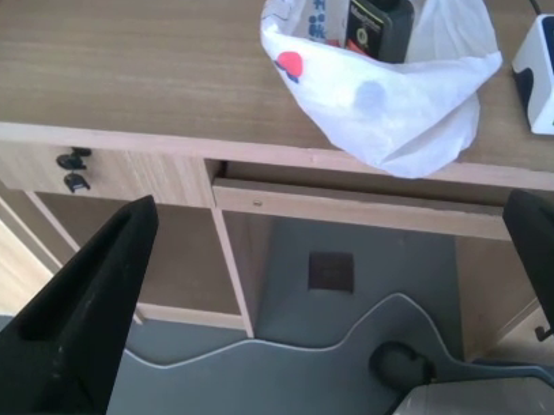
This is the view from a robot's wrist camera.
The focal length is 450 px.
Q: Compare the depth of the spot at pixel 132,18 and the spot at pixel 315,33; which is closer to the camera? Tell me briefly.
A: The spot at pixel 315,33 is the nearer one.
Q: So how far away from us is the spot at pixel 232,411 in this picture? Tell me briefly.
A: I'd say 960 mm.
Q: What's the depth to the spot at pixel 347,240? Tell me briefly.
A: Around 1193 mm.
